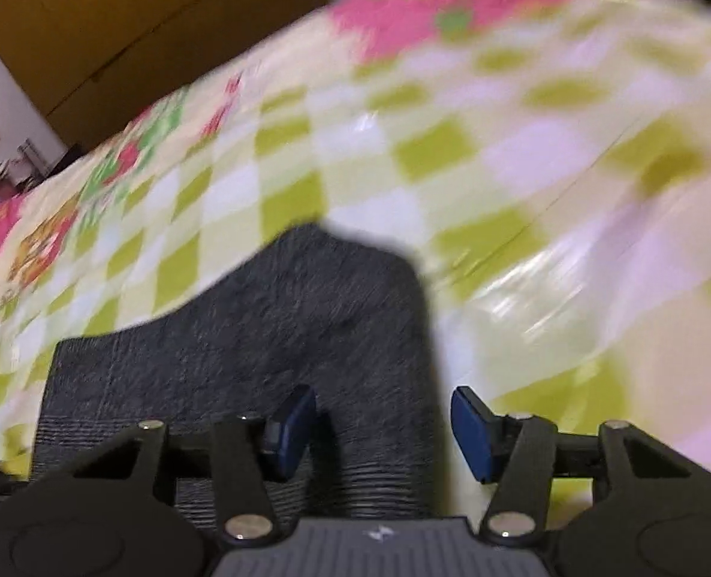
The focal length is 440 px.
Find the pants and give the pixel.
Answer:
(289, 330)

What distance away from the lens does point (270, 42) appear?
2.642 feet

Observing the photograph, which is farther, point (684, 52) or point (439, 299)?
point (684, 52)

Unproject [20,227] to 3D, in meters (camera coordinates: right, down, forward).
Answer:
(-0.899, -0.159, 0.938)

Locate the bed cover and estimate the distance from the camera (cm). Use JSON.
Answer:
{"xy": [596, 175], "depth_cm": 18.7}

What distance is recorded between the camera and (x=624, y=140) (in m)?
0.190

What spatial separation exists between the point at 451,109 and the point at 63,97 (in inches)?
95.19

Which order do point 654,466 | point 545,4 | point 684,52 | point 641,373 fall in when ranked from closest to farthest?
point 654,466 → point 641,373 → point 684,52 → point 545,4

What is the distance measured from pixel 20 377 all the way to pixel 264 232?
314mm

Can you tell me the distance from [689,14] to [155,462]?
0.487 metres

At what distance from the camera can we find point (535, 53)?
12.16 inches

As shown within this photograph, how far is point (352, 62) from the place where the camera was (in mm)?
460

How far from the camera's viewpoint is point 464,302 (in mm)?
183

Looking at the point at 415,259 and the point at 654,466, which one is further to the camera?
the point at 415,259

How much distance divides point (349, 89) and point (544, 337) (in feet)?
1.070

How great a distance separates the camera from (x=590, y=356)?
141 millimetres

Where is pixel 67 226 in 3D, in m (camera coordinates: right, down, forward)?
(-0.469, -0.099, 0.611)

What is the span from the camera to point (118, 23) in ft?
5.432

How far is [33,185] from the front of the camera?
143.6cm
